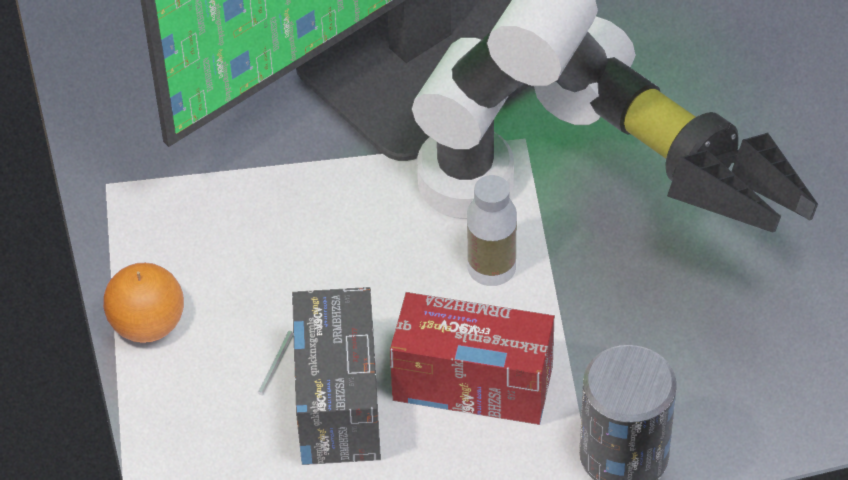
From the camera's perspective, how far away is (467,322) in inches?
80.05

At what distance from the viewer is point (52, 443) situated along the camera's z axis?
9.667 ft

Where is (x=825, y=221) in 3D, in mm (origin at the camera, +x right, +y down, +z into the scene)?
(356, -16, 2189)

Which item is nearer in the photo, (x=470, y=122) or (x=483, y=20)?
(x=470, y=122)

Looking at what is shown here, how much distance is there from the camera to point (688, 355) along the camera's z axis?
2103 mm

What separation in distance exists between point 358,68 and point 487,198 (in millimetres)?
282

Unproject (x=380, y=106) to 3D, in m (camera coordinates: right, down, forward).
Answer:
(-0.040, -0.123, 2.267)

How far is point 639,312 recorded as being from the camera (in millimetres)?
2132

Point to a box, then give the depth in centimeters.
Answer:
(472, 358), 201.1 centimeters

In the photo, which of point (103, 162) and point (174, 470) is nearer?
point (174, 470)

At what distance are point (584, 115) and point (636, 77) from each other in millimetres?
62

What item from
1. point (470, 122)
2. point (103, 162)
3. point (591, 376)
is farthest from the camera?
point (103, 162)

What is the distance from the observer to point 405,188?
2220 millimetres

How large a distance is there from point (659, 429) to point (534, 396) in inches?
4.78

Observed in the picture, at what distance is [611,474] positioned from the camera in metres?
1.998

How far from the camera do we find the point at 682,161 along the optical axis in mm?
2041

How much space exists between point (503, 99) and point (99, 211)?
389mm

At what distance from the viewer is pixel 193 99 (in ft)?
6.878
